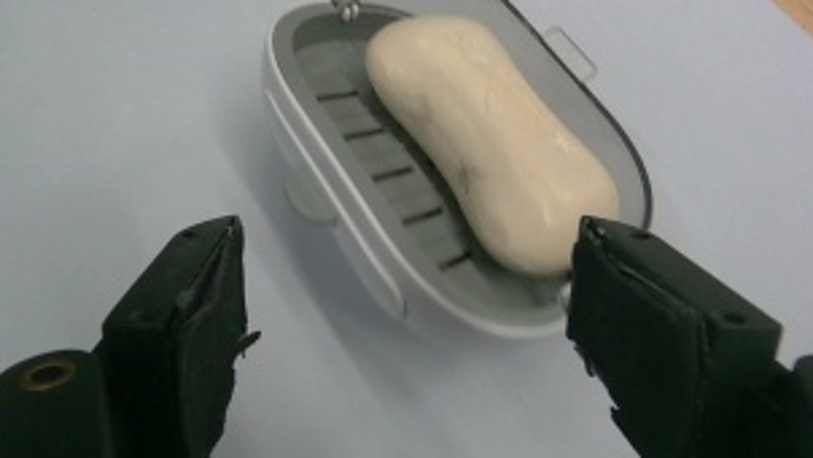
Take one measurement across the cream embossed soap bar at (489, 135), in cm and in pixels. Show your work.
Actual size ≈ 3.8 cm
Edge pixels: (444, 174), (537, 96)
Apparent size = √((537 − 444)² + (174 − 96)²) = 121 px
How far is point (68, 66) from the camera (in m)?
0.242
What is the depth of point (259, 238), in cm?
21.3
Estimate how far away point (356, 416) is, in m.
0.190
